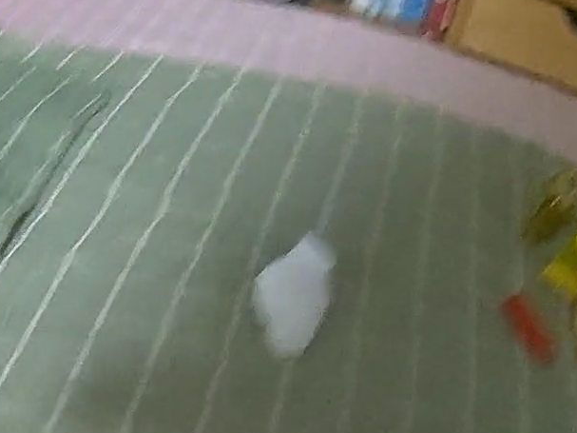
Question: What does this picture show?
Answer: It shows a blurry view of a white wad on a striped cloth, with a few colourful things around the edges.

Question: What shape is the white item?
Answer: Irregular, roughly oval

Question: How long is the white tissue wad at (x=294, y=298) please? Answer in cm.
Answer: 5.9 centimetres.

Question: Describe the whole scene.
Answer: A crumpled white item lies on a green cloth with pale stripes. A small red object and something yellow are at the right edge, and a pink surface runs along the top. Some colourful items and a tan, box-like object are partly visible at the top edge, and the picture is blurry.

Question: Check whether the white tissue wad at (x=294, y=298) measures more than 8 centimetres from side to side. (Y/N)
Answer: N.

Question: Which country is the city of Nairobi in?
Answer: Kenya

